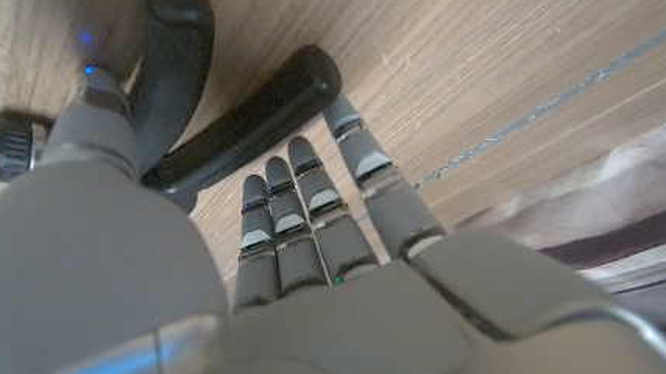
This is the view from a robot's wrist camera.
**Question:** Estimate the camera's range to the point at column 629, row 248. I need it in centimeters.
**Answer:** 47.0 centimeters.

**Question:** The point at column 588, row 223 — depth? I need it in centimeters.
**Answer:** 49.0 centimeters.

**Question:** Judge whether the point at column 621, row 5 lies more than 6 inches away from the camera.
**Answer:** Yep.

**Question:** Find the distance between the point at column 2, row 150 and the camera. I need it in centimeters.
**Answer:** 10.9 centimeters.

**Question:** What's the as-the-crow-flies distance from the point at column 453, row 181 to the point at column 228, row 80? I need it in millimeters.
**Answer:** 263 millimeters.

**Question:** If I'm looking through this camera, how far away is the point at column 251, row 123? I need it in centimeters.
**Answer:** 13.9 centimeters.

